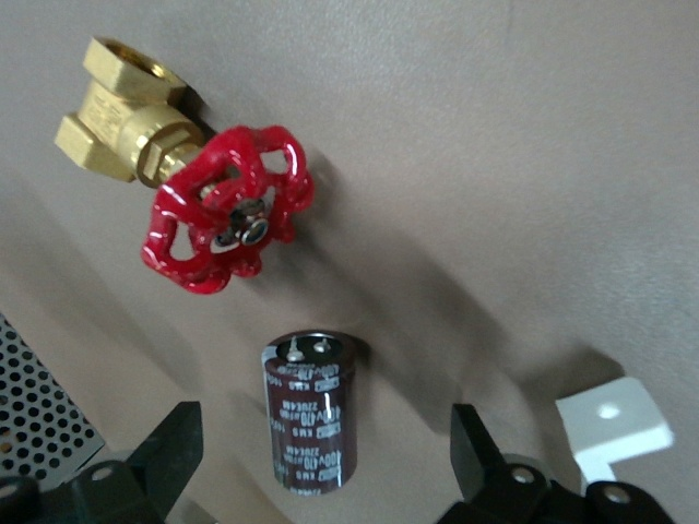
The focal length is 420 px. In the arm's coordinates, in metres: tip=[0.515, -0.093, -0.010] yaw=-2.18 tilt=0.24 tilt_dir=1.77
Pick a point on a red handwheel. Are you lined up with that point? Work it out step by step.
Red handwheel: at (225, 206)
Going straight down, the gripper lands at: (326, 426)
Error right in the picture: about -0.011 m
Error up in the picture: about 0.091 m
Picture right, in the arm's axes = (cos(yaw), sin(yaw)) = (cos(-2.18), sin(-2.18)) = (-0.572, -0.820)
Picture up, in the arm's axes = (-sin(yaw), cos(yaw)) = (0.820, -0.572)
Move = error right * picture right + error up * picture up = -0.011 * (-0.572, -0.820) + 0.091 * (0.820, -0.572) = (0.081, -0.043) m
Goal = tip + move = (0.515, -0.093) + (0.081, -0.043) = (0.596, -0.136) m
Distance to move = sqrt(0.081^2 + (-0.043)^2) = 0.092 m
Lined up (within 0.02 m)? 0.092 >= 0.02, so no
